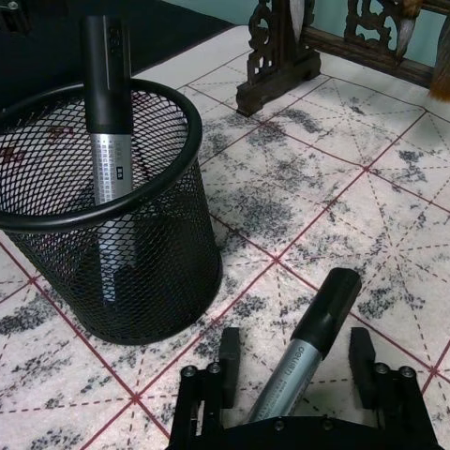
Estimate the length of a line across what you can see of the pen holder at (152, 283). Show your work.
Real size: about 12.4 cm
Edges: (78, 86), (115, 342)
Apparent size = sqrt((115 - 78)^2 + (342 - 86)^2) = 259 px
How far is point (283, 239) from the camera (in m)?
0.23
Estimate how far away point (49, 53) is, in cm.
39.8
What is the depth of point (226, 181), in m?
0.27
